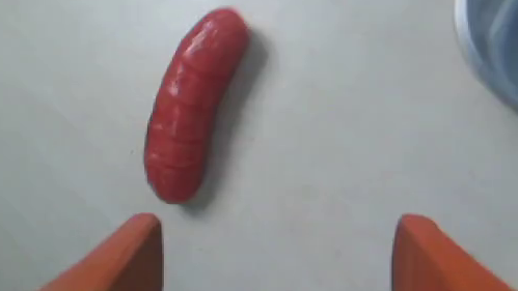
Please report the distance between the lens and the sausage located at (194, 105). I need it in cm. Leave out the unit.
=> 22.9
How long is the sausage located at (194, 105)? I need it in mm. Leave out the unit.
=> 91
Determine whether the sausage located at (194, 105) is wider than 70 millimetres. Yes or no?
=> No.
